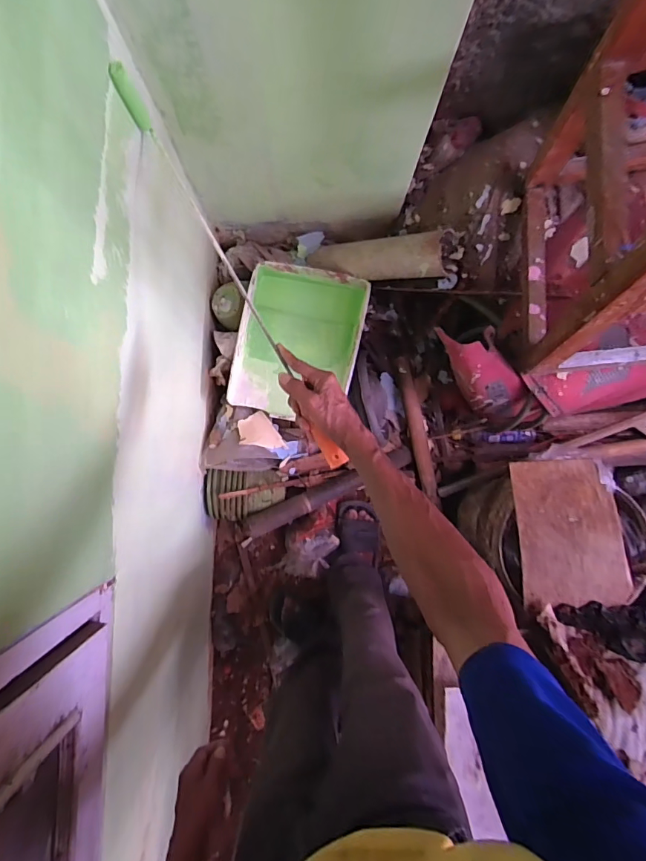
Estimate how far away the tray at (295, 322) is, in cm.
106.9
